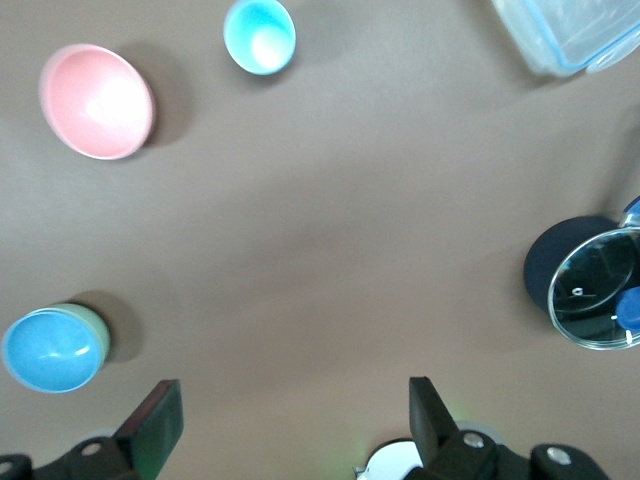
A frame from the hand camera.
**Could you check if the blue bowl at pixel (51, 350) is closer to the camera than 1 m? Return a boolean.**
true

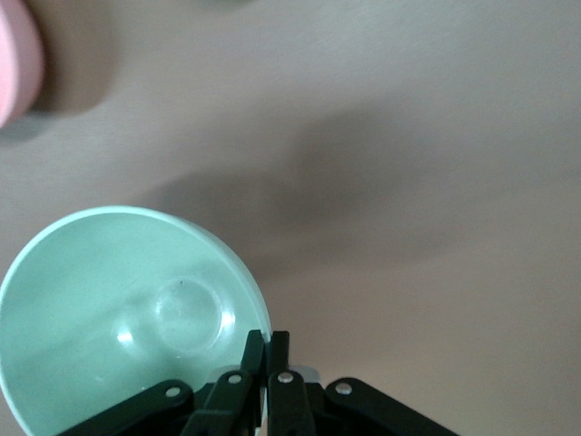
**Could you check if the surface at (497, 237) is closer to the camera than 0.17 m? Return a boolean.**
false

